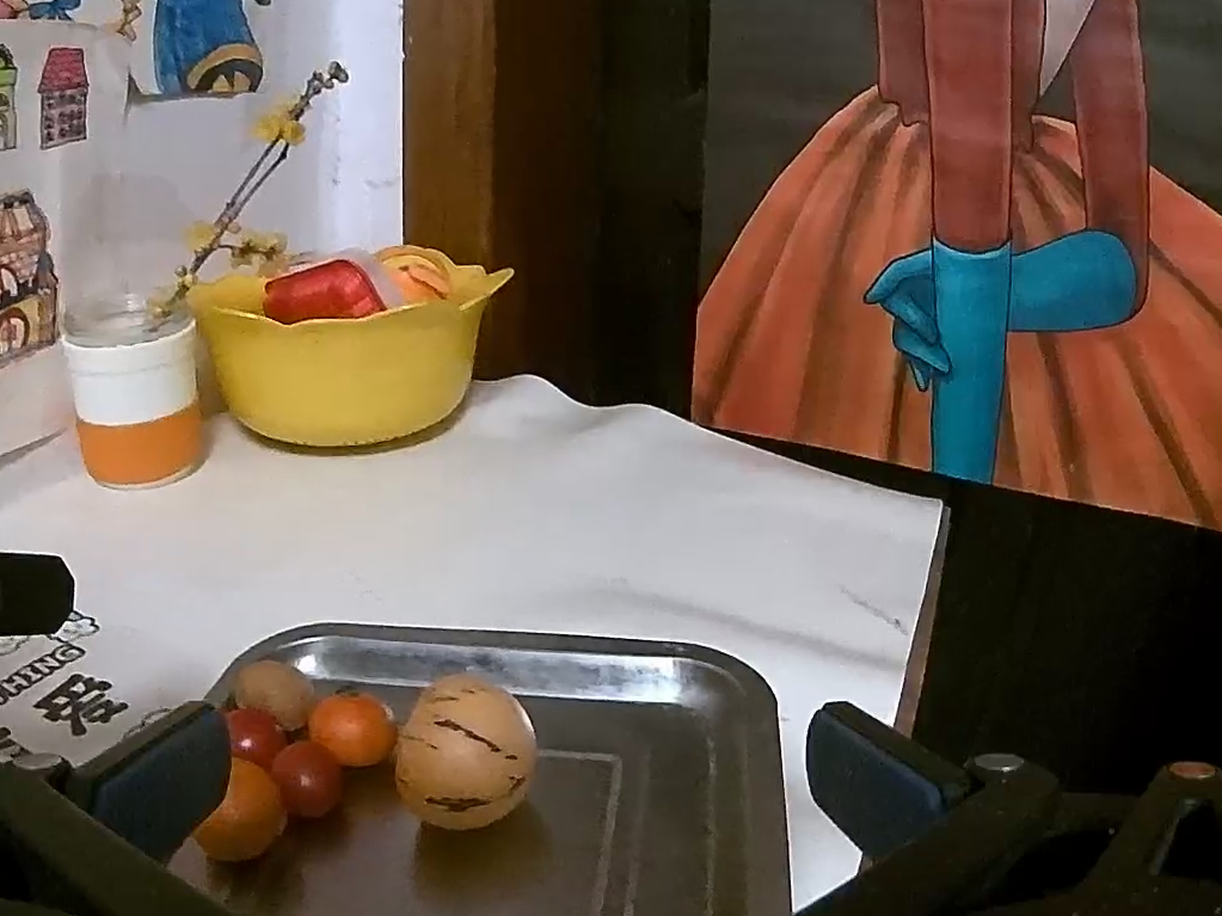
<question>vertically in the picture, does the metal tray @ 676,662 go down or up to reach the yellow bowl @ 347,369?</question>
<answer>up</answer>
<question>Is the width of the tan striped melon @ 464,751 smaller than 7 cm?</question>
<answer>yes</answer>
<question>Down or up in the picture: which way must the small brown fruit @ 271,693 go to end up at the yellow bowl @ 347,369?</question>
<answer>up</answer>
<question>Going from the tan striped melon @ 464,751 to the small brown fruit @ 271,693, what are the camera-frame left/right, up/down and forward/back distances? A rough figure will do.</question>
<answer>left: 7 cm, up: 0 cm and forward: 5 cm</answer>
<question>The small brown fruit @ 271,693 is the destination. Which way should the metal tray @ 676,662 be pushed: left or right?</question>
<answer>left</answer>
<question>With respect to the camera, is the tan striped melon @ 464,751 moved farther or closer when it's brought to the yellow bowl @ 347,369?</question>
<answer>farther</answer>
<question>Is the yellow bowl @ 347,369 farther from the camera or closer to it than the metal tray @ 676,662?</question>
<answer>farther</answer>
<question>Which horizontal direction in the frame leads the metal tray @ 676,662 to the yellow bowl @ 347,369?</question>
<answer>left</answer>
